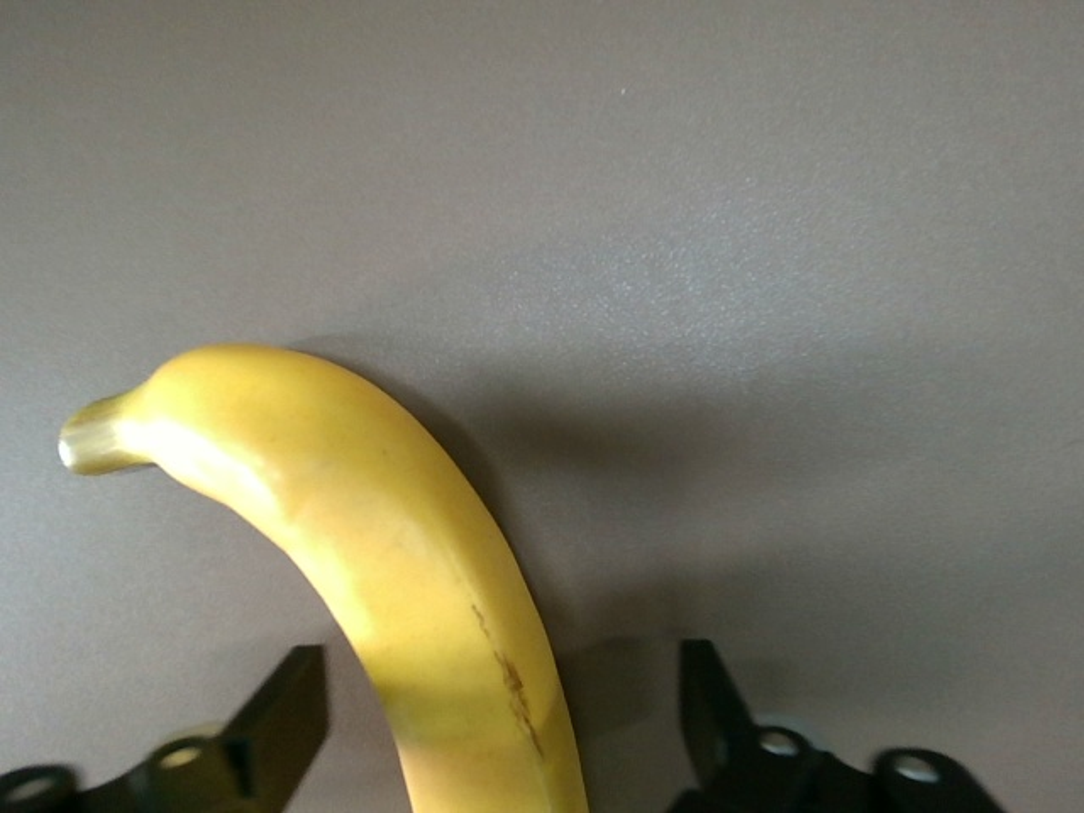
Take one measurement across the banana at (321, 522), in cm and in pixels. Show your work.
Actual size ≈ 13.0 cm
Edges: (163, 365), (581, 781)
Size in the image = √((581 − 163)² + (781 − 365)²) = 590 px
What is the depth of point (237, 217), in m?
0.162
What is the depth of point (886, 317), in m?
0.144
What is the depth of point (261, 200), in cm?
16.1
